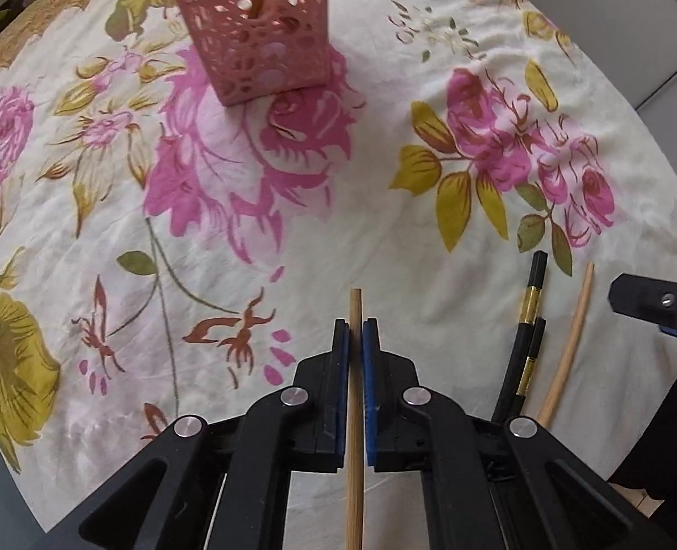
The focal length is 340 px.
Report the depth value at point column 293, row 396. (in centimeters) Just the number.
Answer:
8.0
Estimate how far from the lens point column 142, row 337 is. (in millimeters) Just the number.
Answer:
154
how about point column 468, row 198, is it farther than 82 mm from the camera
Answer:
Yes
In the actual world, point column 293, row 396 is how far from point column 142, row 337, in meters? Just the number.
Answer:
0.117
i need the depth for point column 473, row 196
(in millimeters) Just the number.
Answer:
170
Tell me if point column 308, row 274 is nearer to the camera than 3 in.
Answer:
No
